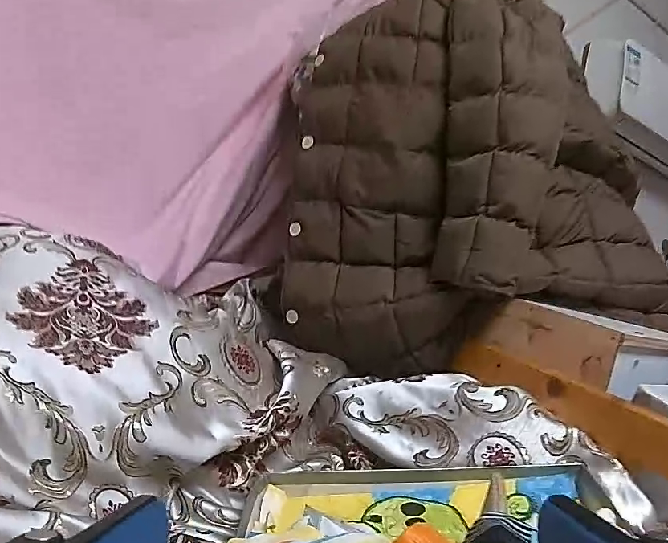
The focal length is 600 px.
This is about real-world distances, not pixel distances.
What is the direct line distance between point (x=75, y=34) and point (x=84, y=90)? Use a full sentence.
Measured point to point, point (x=75, y=34) and point (x=84, y=90) are 10.6 centimeters apart.
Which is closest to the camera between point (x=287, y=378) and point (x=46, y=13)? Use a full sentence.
When point (x=287, y=378) and point (x=46, y=13) are compared by distance to the camera, the closer is point (x=287, y=378).
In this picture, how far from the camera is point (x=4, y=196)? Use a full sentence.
Along the camera's viewing axis, point (x=4, y=196) is 84.3 centimeters out.
